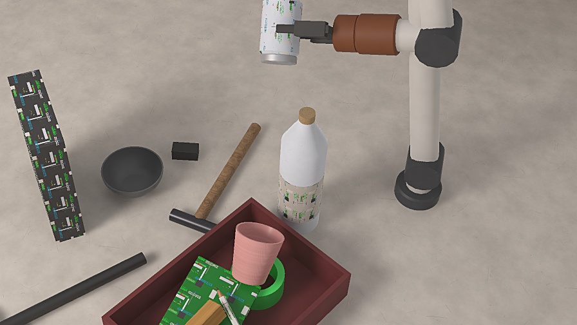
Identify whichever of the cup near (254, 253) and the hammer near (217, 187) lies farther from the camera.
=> The hammer
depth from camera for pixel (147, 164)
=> 5.8 ft
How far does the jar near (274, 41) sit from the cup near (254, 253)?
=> 1.3 ft
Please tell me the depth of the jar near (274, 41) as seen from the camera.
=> 4.9 ft
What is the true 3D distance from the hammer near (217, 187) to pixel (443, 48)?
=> 1.9 ft
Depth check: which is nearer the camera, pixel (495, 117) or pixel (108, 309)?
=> Pixel (108, 309)
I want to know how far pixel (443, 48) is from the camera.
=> 4.6 ft
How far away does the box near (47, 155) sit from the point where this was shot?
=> 4.8 ft
